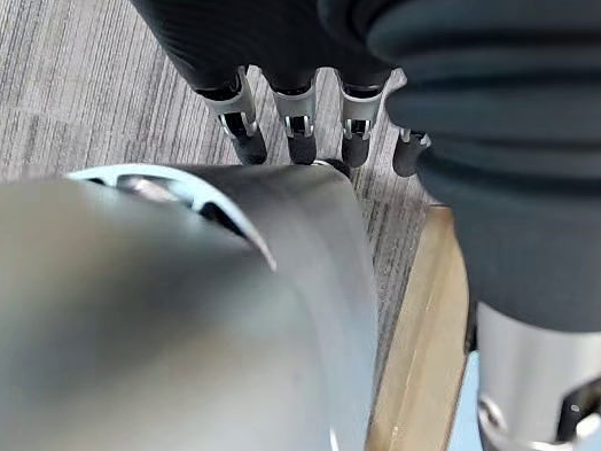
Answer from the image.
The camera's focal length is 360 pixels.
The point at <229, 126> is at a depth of 0.153 metres.
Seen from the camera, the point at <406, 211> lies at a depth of 0.607 metres.
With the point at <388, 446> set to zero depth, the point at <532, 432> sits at -0.446 metres.
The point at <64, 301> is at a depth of 0.064 metres.
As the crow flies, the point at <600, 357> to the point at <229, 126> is 0.140 metres.
